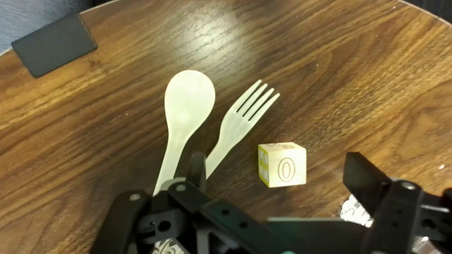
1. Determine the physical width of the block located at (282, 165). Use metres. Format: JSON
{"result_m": 0.040}
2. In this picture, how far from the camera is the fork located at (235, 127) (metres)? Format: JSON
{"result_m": 0.212}
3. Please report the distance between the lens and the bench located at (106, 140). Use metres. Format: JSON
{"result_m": 0.203}
